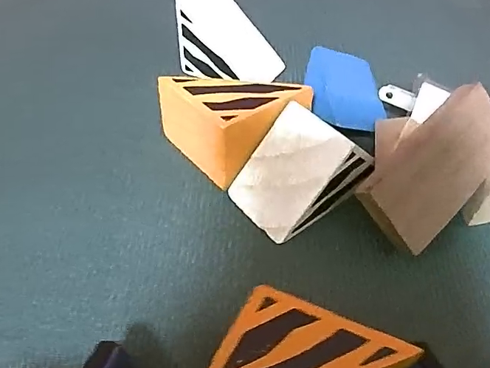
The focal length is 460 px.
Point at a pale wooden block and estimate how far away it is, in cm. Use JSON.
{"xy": [306, 165], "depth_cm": 14.6}
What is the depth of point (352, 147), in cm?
14.0
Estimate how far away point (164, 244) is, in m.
0.148
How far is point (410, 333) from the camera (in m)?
0.131
